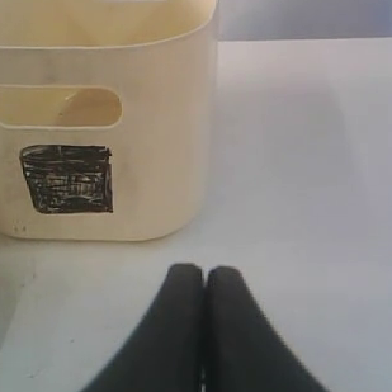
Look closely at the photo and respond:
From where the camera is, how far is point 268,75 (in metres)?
0.641

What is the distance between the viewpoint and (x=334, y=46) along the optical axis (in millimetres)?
698

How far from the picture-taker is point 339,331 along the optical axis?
35.9cm

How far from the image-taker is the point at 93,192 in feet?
1.263

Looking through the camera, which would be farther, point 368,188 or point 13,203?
point 368,188

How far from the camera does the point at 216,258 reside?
412 millimetres

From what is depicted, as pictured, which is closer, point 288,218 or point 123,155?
point 123,155

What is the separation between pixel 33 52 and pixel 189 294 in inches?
9.29

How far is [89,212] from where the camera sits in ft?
1.309

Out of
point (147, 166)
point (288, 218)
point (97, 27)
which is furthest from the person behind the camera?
point (97, 27)

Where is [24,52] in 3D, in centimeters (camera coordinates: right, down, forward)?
(-8.5, -7.2, 30.9)

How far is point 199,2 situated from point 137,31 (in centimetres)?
7.0

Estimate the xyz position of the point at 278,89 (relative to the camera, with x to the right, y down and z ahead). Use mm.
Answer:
(82, -106, 613)

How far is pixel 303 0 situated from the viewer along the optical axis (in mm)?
762

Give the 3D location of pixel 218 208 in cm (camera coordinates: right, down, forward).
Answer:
(1.7, 0.9, 45.5)

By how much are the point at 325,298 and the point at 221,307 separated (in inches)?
11.56

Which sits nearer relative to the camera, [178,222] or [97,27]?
[178,222]

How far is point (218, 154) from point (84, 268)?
0.535ft

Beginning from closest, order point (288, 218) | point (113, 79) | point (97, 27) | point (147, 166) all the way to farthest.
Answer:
1. point (113, 79)
2. point (147, 166)
3. point (288, 218)
4. point (97, 27)

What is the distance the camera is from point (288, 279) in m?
0.394

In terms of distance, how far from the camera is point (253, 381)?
0.080 metres

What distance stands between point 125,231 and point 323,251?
13.0 cm

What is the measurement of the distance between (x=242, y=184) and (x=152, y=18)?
0.634ft
